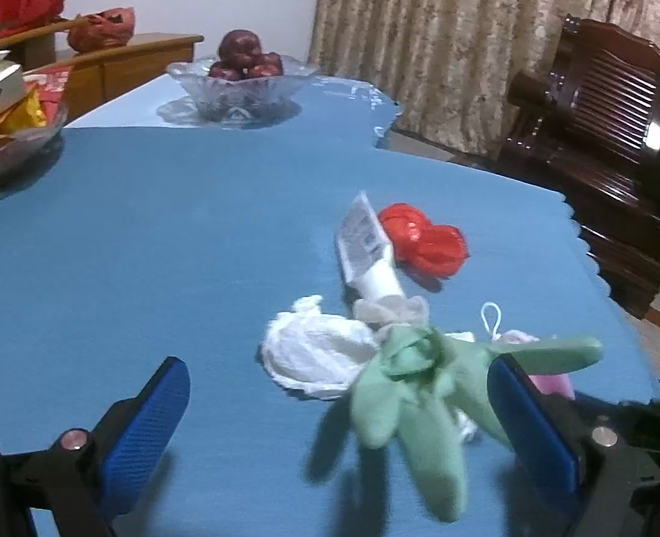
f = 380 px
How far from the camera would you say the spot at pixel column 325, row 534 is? 15.7 cm
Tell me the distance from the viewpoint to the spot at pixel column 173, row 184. 39.8 cm
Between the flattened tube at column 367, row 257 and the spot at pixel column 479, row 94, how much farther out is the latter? 155.2 cm
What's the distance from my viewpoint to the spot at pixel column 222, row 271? 30.2 cm
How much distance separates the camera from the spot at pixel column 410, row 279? 32.0 cm
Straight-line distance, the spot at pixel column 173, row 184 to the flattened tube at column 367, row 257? 24.4 cm
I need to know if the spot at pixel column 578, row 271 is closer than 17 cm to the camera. no
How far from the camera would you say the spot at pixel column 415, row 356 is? 19.5 cm
